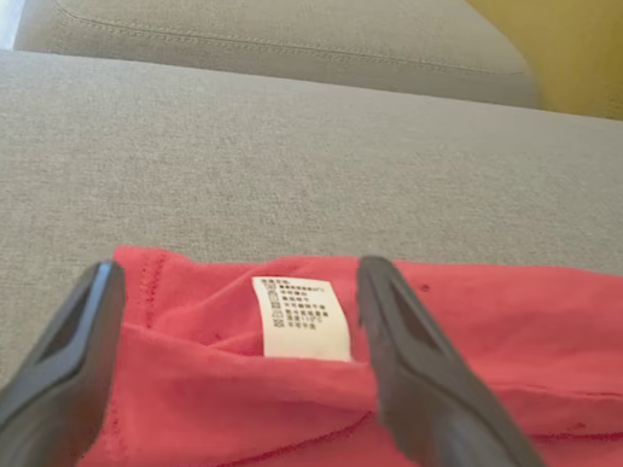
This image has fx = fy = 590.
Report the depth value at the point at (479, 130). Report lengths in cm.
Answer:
39.7
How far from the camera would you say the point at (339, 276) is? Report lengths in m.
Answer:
0.202
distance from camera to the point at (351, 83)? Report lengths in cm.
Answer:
60.3
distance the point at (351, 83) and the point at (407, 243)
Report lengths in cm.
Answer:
37.0
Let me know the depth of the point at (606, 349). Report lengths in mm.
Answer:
220
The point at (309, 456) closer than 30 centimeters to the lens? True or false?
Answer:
true
